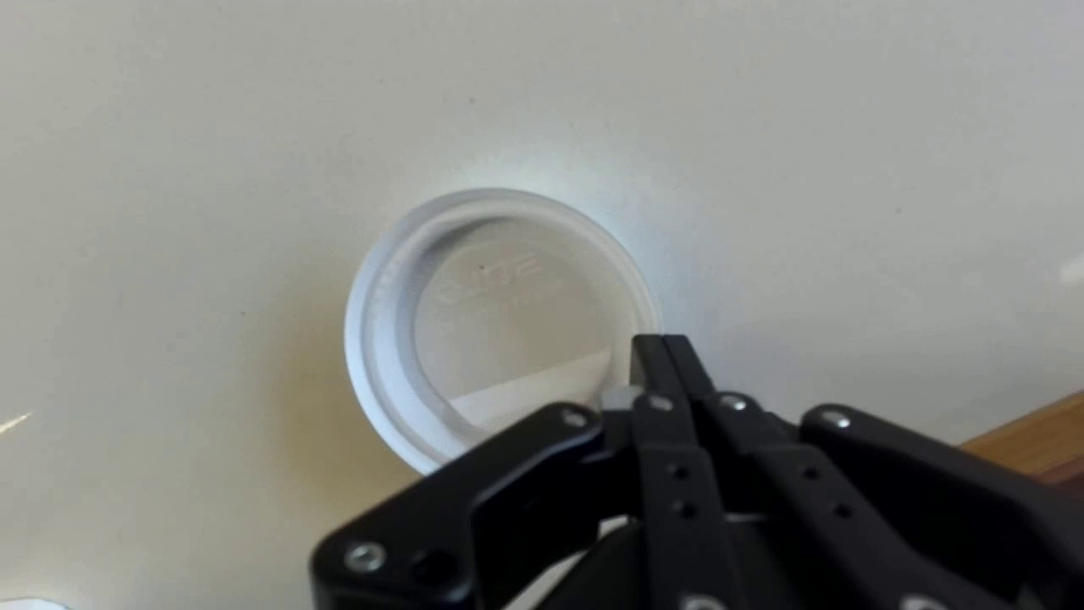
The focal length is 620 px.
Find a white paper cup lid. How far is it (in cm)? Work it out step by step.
Pixel: (498, 310)
Endpoints: (349, 370), (627, 253)
Span in pixels = √((627 - 349)² + (370 - 253)²) = 302 px
True span ≈ 9.6 cm
Distance from the camera = focal length · true span / span in pixels = 620 · 9.6 / 302 = 19.7 cm
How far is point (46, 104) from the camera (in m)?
0.18
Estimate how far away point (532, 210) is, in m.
0.18
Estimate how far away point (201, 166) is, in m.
0.18
